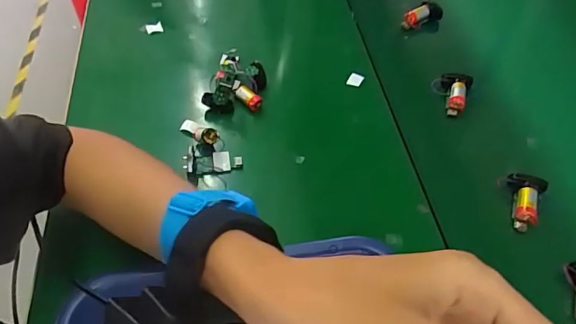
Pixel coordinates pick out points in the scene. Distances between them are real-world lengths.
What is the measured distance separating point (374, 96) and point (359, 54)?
7.5 cm

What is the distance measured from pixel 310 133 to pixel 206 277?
0.918ft

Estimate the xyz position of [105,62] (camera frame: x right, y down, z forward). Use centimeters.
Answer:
(-21.6, -11.8, 51.5)

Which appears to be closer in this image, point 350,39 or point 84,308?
point 84,308

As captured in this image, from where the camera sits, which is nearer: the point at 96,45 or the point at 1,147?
the point at 1,147

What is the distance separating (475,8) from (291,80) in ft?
1.630

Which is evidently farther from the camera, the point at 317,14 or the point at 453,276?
the point at 317,14

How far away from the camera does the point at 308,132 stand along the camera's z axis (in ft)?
1.563

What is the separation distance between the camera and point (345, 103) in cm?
48.0

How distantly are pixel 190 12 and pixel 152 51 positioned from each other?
86 millimetres

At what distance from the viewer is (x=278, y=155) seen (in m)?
0.479

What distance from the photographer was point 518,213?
15.11 inches

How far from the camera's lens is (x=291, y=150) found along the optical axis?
47.6cm

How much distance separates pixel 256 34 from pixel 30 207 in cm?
36.1

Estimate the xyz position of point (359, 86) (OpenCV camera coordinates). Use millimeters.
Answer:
(81, -86, 494)

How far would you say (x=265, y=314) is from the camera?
0.604ft

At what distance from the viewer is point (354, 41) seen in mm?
535

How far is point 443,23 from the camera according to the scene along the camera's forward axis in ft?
2.754

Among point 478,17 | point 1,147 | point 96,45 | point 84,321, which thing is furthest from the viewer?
point 478,17

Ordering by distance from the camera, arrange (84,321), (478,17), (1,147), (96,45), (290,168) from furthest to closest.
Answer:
(478,17), (96,45), (290,168), (84,321), (1,147)

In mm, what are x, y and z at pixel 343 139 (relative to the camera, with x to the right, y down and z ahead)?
(60, -24, 468)

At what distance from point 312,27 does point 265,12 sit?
70mm

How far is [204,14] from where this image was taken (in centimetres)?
57.6
